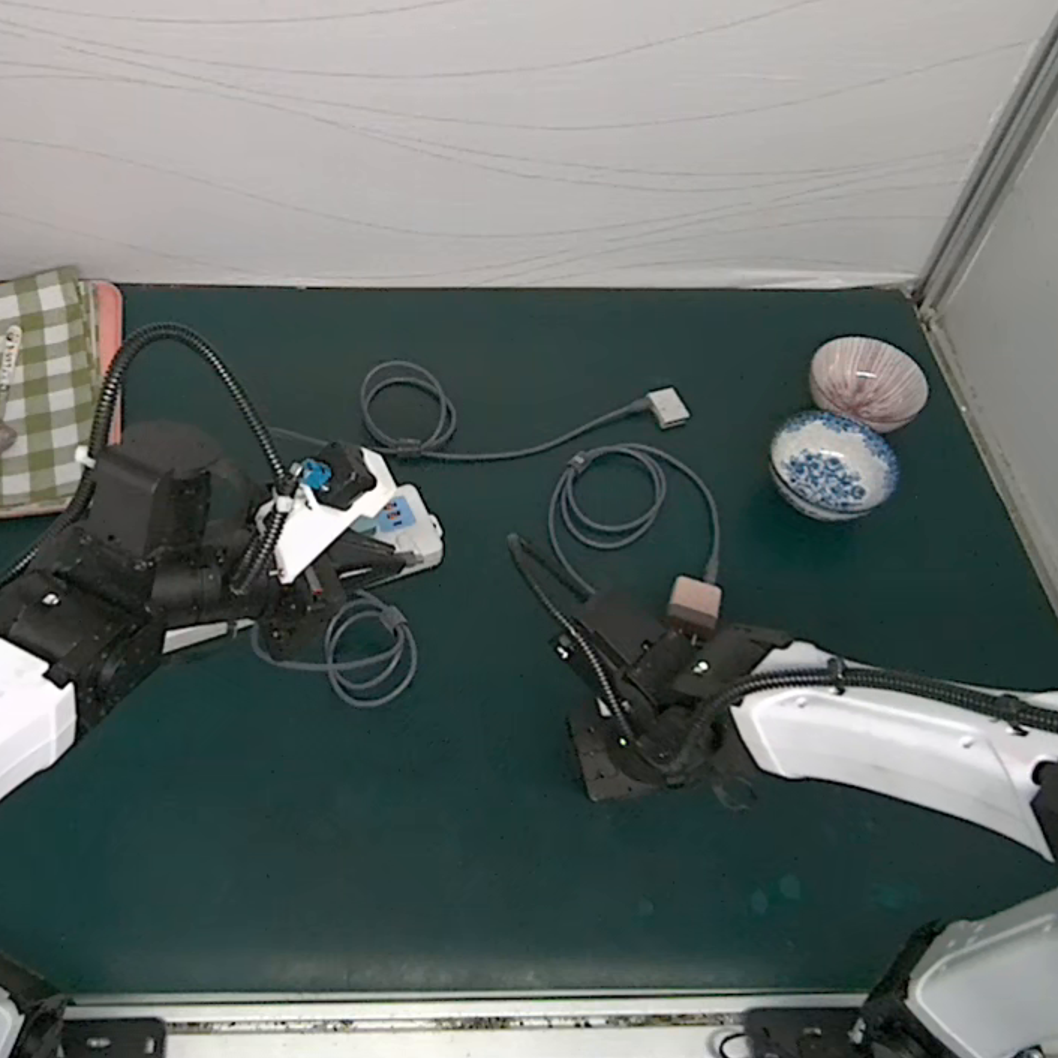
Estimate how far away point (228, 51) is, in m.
1.053
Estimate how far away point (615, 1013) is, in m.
0.786
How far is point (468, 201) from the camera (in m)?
1.197
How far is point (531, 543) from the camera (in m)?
1.030
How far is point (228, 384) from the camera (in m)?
0.645
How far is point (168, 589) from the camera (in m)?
0.641
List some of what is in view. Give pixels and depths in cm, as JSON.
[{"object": "grey cable on teal charger", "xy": [408, 408], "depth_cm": 111.7}, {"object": "white colourful power strip", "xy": [406, 523], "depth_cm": 101.5}, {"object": "grey cable on front charger", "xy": [370, 643], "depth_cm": 95.6}, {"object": "silver mp3 player", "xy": [670, 409], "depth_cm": 111.8}, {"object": "blue patterned bowl", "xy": [832, 468], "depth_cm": 107.2}, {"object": "grey cable on rear charger", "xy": [646, 457], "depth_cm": 110.1}]
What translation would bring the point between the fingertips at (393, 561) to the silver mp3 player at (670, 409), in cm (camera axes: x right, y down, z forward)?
28.9, -9.9, 36.2
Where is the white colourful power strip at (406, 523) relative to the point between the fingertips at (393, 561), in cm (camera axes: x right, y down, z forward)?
1.7, 0.5, 25.9
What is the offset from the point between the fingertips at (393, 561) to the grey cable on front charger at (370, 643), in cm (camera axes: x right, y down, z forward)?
-1.6, 10.2, 19.9
